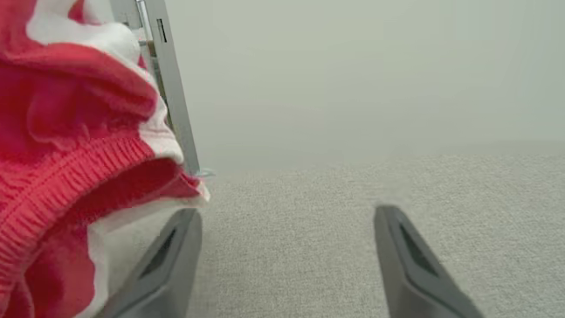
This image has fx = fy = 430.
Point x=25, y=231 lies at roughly sixteen centimetres from the camera.
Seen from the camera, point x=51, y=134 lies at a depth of seventeen centimetres.
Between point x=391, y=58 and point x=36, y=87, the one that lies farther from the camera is point x=391, y=58.
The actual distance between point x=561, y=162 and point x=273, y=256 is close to thirty-one centimetres.
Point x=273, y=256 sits thirty-one centimetres from the camera.
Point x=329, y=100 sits seventy-four centimetres from the camera.
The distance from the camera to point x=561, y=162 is forty-three centimetres.
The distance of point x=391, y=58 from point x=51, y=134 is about sixty-two centimetres.
